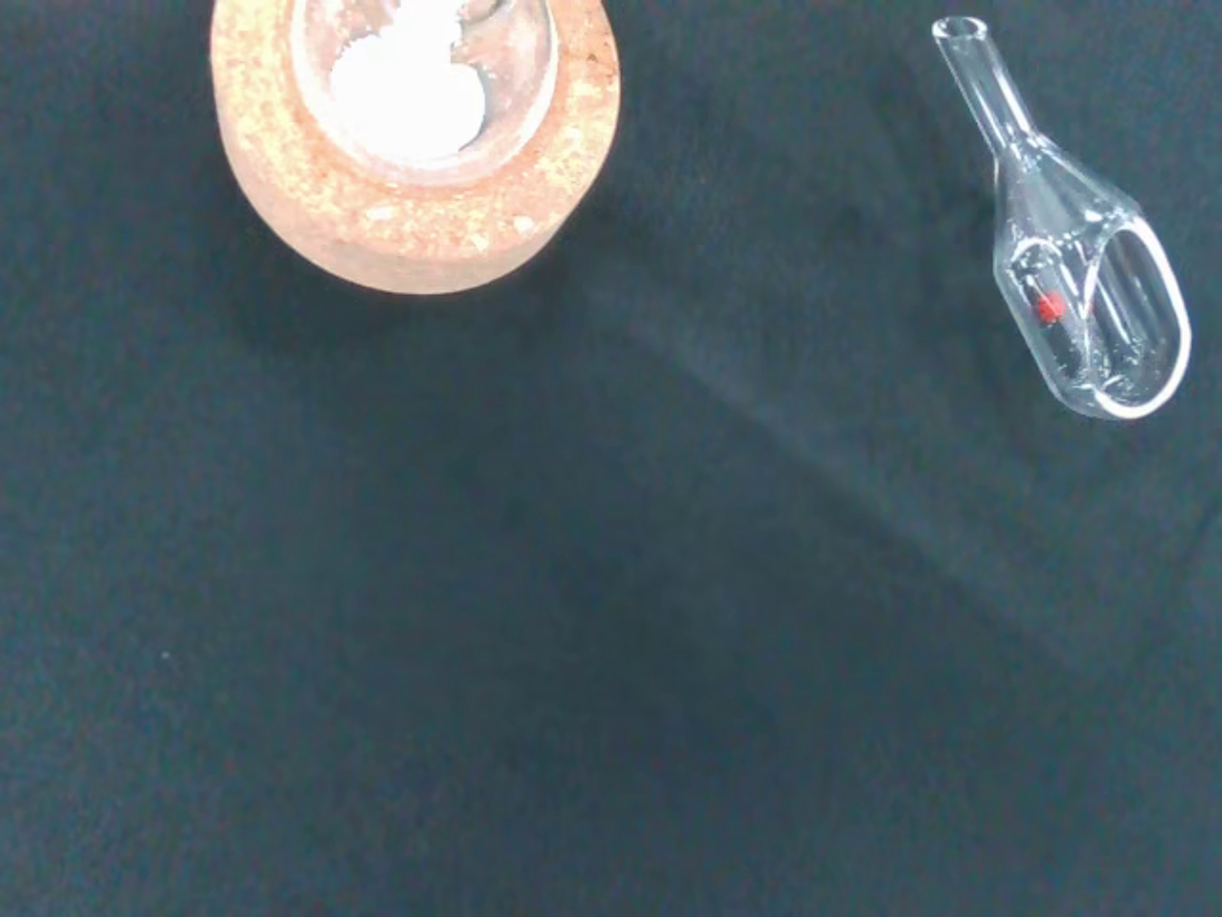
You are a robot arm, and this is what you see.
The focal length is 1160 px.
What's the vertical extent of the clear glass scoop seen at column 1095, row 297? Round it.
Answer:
It stands 3 centimetres high.
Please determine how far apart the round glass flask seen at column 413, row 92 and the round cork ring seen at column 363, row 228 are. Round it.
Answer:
Looks like 3 centimetres.
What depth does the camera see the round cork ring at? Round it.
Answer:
About 22 centimetres.
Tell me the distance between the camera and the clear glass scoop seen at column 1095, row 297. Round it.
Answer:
28 centimetres.
